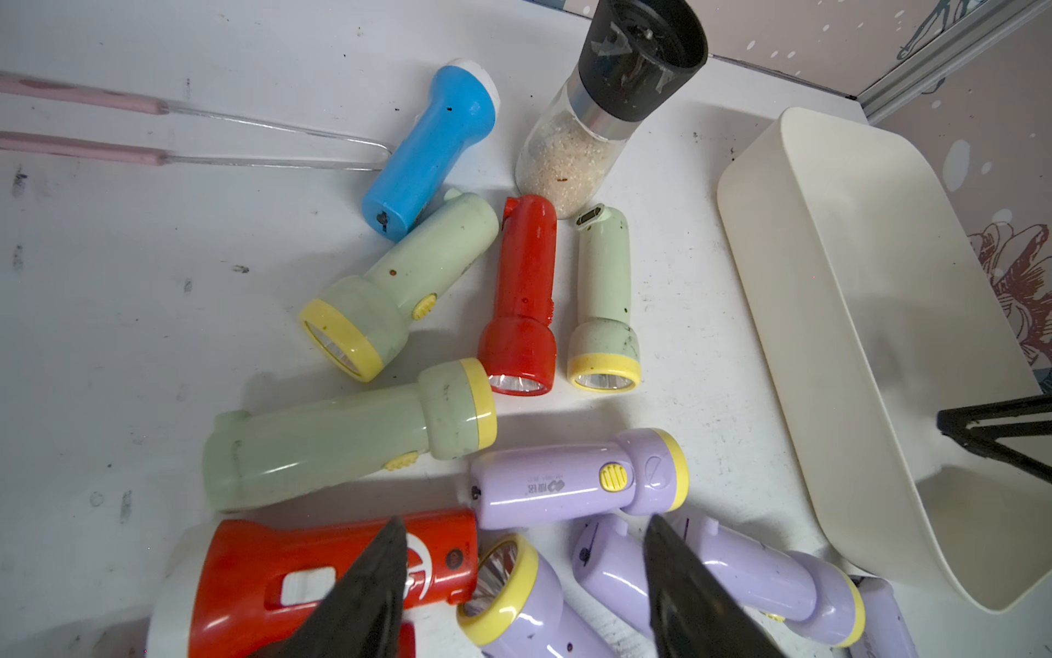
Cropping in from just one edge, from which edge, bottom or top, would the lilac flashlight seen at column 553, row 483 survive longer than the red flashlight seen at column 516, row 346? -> top
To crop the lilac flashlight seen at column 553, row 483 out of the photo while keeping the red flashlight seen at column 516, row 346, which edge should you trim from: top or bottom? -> bottom
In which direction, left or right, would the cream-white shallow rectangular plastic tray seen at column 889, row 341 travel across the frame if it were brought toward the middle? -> left
